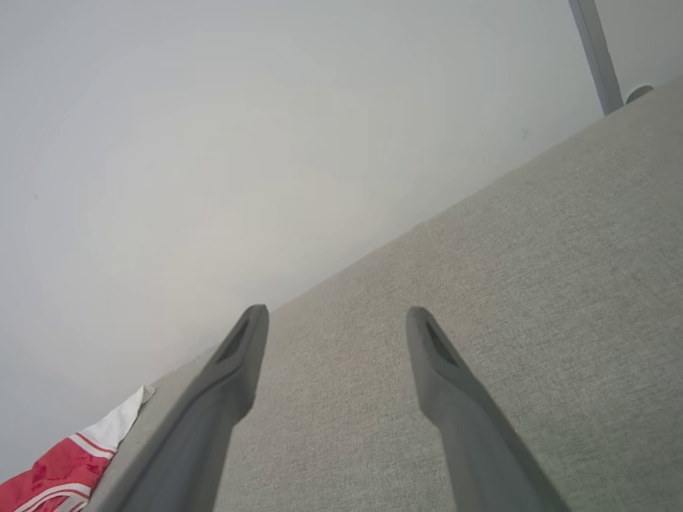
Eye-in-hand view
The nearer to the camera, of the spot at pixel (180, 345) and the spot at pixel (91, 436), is the spot at pixel (91, 436).
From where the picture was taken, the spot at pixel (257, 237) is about 0.543 m away.
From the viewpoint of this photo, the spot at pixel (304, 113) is 0.459 m away.
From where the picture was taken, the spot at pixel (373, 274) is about 0.356 m away.
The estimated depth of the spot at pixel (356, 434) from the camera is 0.226 m.
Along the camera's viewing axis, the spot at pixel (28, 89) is 0.431 m out.
